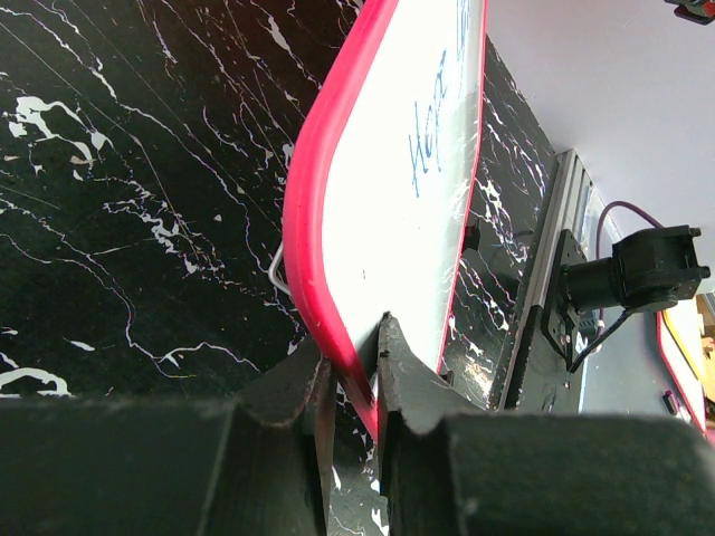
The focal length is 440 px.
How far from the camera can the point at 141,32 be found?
0.857 ft

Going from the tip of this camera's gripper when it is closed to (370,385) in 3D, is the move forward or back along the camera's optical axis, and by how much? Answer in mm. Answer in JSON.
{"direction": "back", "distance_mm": 28}

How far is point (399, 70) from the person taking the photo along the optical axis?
0.416 ft

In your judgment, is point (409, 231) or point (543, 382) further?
point (543, 382)

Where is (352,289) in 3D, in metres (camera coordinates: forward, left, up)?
(0.110, 0.002, -0.004)

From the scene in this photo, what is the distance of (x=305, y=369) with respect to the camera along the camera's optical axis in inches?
4.00

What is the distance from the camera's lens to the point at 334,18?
1.291 ft

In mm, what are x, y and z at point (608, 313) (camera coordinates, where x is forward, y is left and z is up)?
(679, -391, -65)

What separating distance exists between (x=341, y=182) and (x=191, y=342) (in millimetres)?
179

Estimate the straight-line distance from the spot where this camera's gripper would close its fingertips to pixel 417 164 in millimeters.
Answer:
70

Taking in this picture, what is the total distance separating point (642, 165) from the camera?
726mm

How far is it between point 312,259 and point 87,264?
7.17 inches

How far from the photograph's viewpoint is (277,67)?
331 millimetres

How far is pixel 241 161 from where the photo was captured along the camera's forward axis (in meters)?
0.29

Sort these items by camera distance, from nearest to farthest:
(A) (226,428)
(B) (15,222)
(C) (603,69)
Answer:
(A) (226,428)
(B) (15,222)
(C) (603,69)

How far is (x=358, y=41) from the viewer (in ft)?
0.29

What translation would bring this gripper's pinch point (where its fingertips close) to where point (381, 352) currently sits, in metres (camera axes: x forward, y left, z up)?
(-0.029, -0.008, -0.003)

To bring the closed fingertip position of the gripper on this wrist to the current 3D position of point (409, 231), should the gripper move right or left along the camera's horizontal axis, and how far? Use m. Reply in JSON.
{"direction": "right", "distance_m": 0.022}

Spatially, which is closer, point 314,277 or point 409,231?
point 314,277

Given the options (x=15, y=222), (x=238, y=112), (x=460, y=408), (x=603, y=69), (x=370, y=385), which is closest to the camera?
(x=460, y=408)

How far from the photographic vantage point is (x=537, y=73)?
68.7 cm

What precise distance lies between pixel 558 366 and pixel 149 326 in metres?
0.46

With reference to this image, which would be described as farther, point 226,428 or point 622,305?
point 622,305

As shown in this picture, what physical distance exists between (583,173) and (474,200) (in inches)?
15.38

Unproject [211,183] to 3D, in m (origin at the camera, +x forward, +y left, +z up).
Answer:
(0.269, 0.091, 0.055)

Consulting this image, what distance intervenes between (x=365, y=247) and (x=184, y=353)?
0.16 m

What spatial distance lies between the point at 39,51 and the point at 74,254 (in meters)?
0.11
